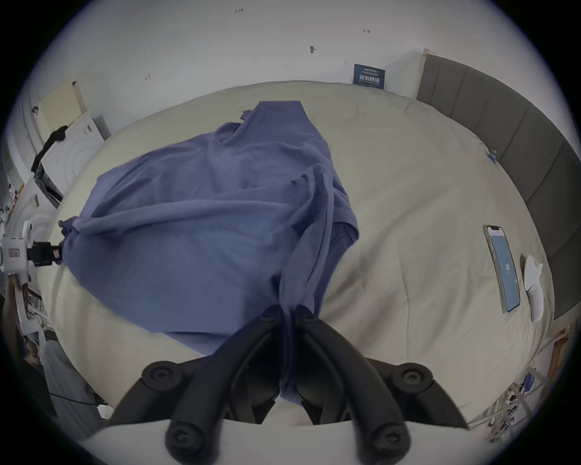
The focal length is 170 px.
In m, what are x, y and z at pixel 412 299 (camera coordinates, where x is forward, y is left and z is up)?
(0.124, -0.111, -0.060)

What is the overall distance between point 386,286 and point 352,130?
10.85 inches

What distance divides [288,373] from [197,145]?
0.34 m

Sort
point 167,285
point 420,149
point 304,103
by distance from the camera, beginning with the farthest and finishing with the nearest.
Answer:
point 304,103 → point 420,149 → point 167,285

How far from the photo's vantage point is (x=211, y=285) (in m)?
0.14

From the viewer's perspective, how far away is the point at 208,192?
7.38 inches

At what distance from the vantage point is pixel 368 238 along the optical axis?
158 millimetres

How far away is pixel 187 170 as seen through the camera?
0.713 feet

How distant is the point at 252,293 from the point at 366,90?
2.621 feet

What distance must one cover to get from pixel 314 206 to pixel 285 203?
1.07 inches

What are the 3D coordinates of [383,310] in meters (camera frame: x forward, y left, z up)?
(0.122, -0.079, -0.066)

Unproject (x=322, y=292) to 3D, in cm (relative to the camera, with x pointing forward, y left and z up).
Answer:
(13.3, -2.6, -4.9)

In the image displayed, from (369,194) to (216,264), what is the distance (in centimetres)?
18.2

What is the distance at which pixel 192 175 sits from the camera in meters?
0.21

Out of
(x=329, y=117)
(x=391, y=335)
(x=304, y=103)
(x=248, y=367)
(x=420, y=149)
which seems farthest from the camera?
(x=304, y=103)

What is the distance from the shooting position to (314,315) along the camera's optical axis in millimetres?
91

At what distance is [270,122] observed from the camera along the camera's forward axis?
243mm

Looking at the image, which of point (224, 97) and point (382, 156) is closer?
point (382, 156)

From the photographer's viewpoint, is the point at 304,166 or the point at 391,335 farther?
the point at 304,166

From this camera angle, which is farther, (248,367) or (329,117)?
(329,117)

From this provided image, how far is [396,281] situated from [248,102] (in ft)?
1.79

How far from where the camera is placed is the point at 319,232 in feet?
0.45

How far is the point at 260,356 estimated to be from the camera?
6.4cm
